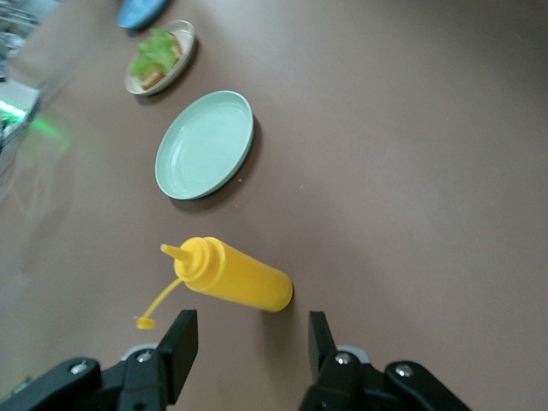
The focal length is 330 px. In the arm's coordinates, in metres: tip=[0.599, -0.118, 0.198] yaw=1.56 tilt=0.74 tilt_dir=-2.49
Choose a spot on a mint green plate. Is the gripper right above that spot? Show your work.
Mint green plate: pixel (204, 145)
Going straight down, the gripper lands at: (364, 343)
Error right in the image ≈ -0.228 m
Error up in the image ≈ 0.316 m
Image right, in the arm's axes = (cos(yaw), sin(yaw)) = (cos(1.56), sin(1.56)) = (0.011, 1.000)
Image up, in the arm's axes = (-sin(yaw), cos(yaw)) = (-1.000, 0.011)
Move = error right * image right + error up * image up = -0.228 * (0.011, 1.000) + 0.316 * (-1.000, 0.011) = (-0.319, -0.225) m
Target = tip + move = (0.599, -0.118) + (-0.319, -0.225) = (0.280, -0.343) m
Length of the move = sqrt((-0.319)^2 + (-0.225)^2) = 0.390 m
Lined up (within 0.02 m)? 0.390 >= 0.02, so no
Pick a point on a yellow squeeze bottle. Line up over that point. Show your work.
Yellow squeeze bottle: pixel (216, 270)
Going straight down, the gripper lands at: (364, 343)
Error right in the image ≈ -0.077 m
Error up in the image ≈ 0.053 m
Image right, in the arm's axes = (cos(yaw), sin(yaw)) = (cos(1.56), sin(1.56)) = (0.011, 1.000)
Image up, in the arm's axes = (-sin(yaw), cos(yaw)) = (-1.000, 0.011)
Move = error right * image right + error up * image up = -0.077 * (0.011, 1.000) + 0.053 * (-1.000, 0.011) = (-0.054, -0.076) m
Target = tip + move = (0.599, -0.118) + (-0.054, -0.076) = (0.545, -0.194) m
Length of the move = sqrt((-0.054)^2 + (-0.076)^2) = 0.093 m
Lined up before moving (within 0.02 m)? 0.093 >= 0.02, so no
